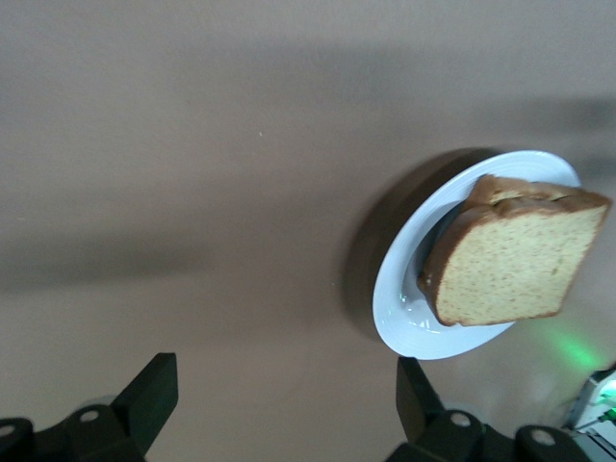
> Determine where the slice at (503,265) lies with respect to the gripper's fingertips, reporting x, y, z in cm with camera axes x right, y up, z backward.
(16.1, 3.9, -12.6)
